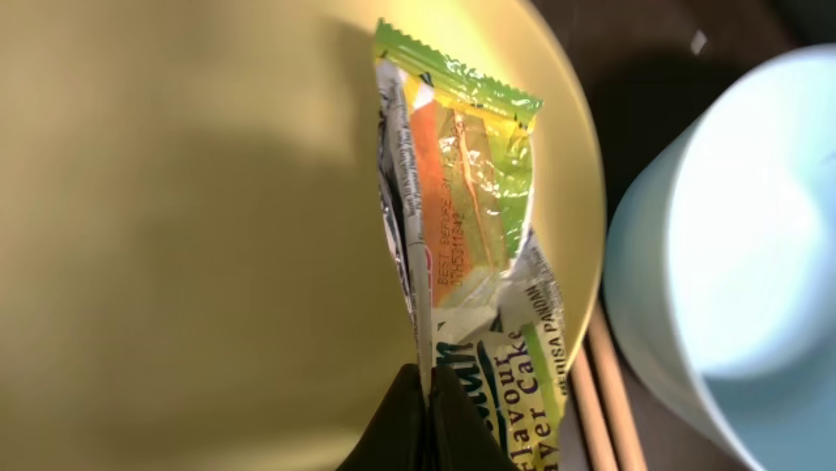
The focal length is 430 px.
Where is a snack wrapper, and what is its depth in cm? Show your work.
Location: (457, 118)
Edges: (392, 253), (535, 238)
Span in the image = sqrt((535 - 392)^2 + (253 - 238)^2) = 144 px
Actual span: about 4.0 cm
Depth = focal length * actual span / span in the image = 430 * 4.0 / 144 = 11.9 cm
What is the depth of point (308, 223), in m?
0.13
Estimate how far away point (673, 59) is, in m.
0.16
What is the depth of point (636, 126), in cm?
15.6
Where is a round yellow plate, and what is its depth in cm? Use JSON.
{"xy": [207, 346], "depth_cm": 12.2}
